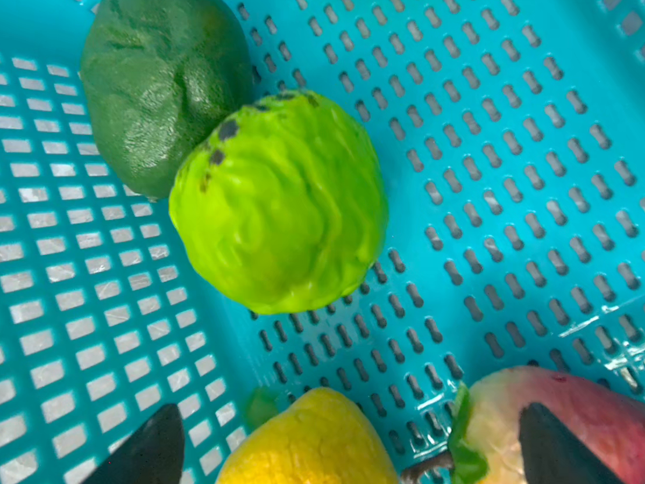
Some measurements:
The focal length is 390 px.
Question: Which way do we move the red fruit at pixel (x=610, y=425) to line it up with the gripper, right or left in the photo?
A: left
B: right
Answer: A: left

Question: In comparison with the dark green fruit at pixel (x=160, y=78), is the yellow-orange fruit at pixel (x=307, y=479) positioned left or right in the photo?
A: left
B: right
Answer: B: right

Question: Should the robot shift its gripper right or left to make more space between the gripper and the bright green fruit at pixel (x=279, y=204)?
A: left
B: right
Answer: B: right

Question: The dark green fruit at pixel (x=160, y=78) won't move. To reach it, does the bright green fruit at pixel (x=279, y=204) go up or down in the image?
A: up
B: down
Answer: A: up

